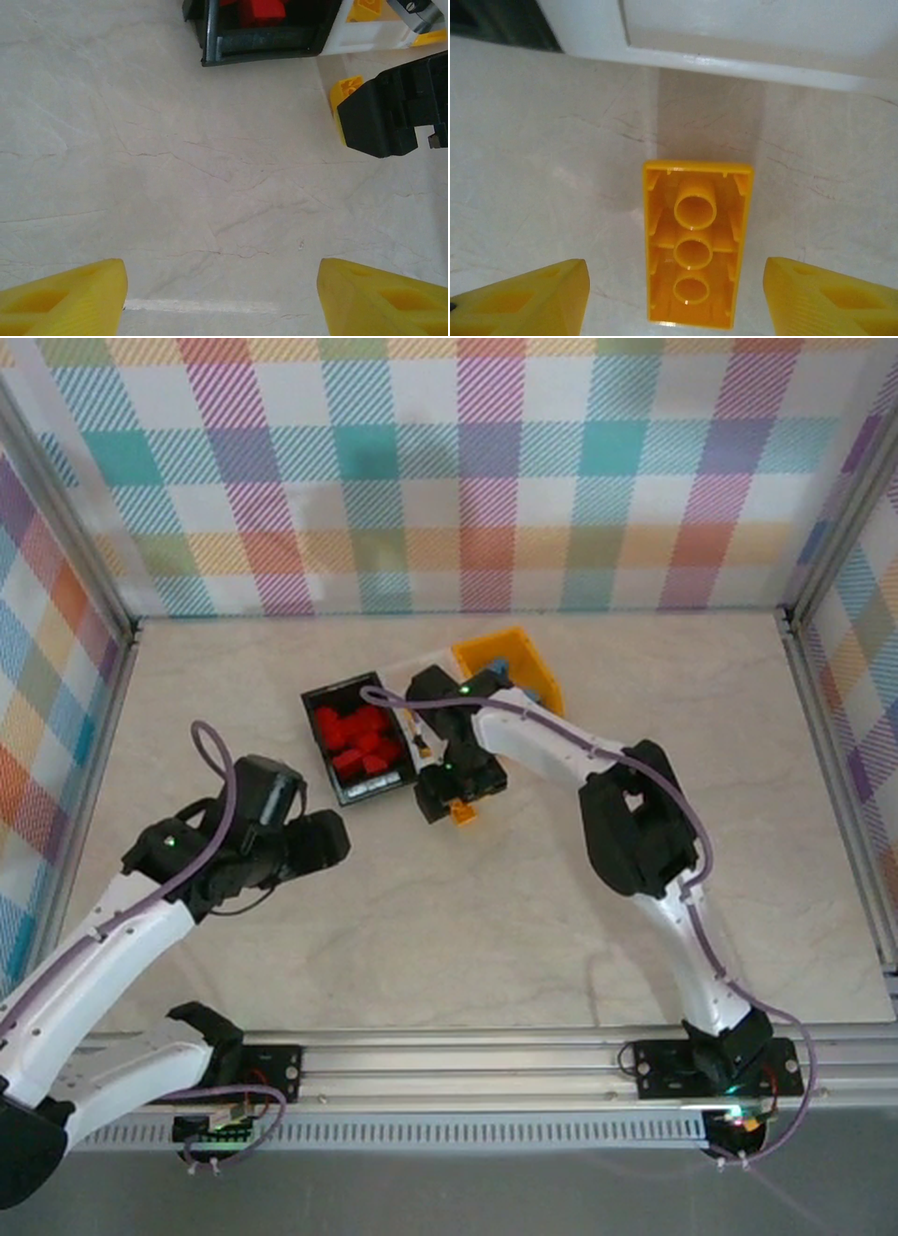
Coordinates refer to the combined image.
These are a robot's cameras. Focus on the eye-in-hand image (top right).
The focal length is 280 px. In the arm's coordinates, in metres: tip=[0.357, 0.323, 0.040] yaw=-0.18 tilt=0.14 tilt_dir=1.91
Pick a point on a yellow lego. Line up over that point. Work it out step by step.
Yellow lego: pixel (696, 246)
Going straight down, the gripper lands at: (675, 268)
Gap right in the image ≈ 0.008 m
Gap up in the image ≈ 0.008 m
Image right, in the arm's axes = (cos(yaw), sin(yaw)) = (cos(-0.18), sin(-0.18)) = (0.984, -0.179)
Image up, in the arm's axes = (-sin(yaw), cos(yaw)) = (0.179, 0.984)
Move = gap right × image right + gap up × image up = 0.008 × (0.984, -0.179) + 0.008 × (0.179, 0.984) = (0.009, 0.006) m
Goal = tip + move = (0.357, 0.323) + (0.009, 0.006) = (0.366, 0.329) m
Distance to move = √(0.009² + 0.006²) = 0.011 m
Lined up before the move (within 0.02 m)? 0.011 < 0.02, so yes
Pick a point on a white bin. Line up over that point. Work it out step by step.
White bin: pixel (752, 28)
Going straight down, the gripper lands at: (675, 268)
Gap right in the image ≈ 0.017 m
Gap up in the image ≈ 0.071 m
Image right, in the arm's axes = (cos(yaw), sin(yaw)) = (cos(-0.18), sin(-0.18)) = (0.984, -0.179)
Image up, in the arm's axes = (-sin(yaw), cos(yaw)) = (0.179, 0.984)
Move = gap right × image right + gap up × image up = 0.017 × (0.984, -0.179) + 0.071 × (0.179, 0.984) = (0.029, 0.067) m
Goal = tip + move = (0.357, 0.323) + (0.029, 0.067) = (0.386, 0.390) m
Distance to move = √(0.029² + 0.067²) = 0.073 m
Lined up before the move (within 0.02 m)? 0.073 ≥ 0.02, so no
